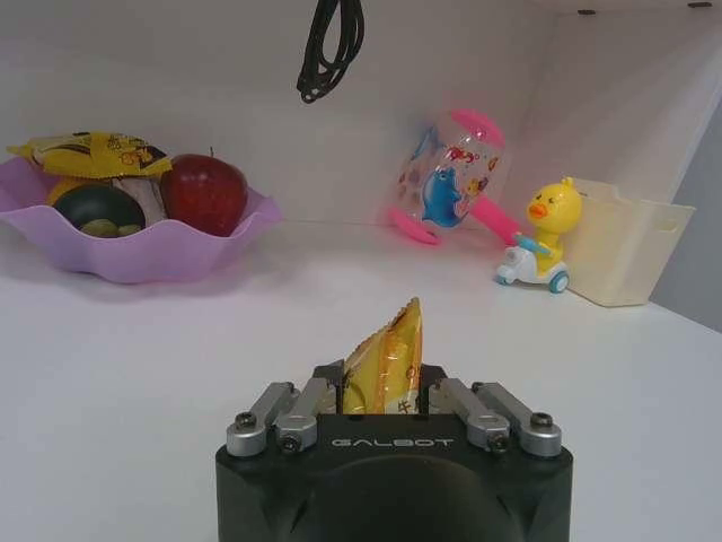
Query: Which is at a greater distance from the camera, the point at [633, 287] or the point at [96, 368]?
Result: the point at [633, 287]
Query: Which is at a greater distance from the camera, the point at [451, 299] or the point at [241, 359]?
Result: the point at [451, 299]
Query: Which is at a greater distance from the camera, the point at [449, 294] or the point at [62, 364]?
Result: the point at [449, 294]
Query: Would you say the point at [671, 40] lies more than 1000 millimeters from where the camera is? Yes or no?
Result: no
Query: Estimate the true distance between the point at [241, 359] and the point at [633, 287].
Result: 437 millimeters
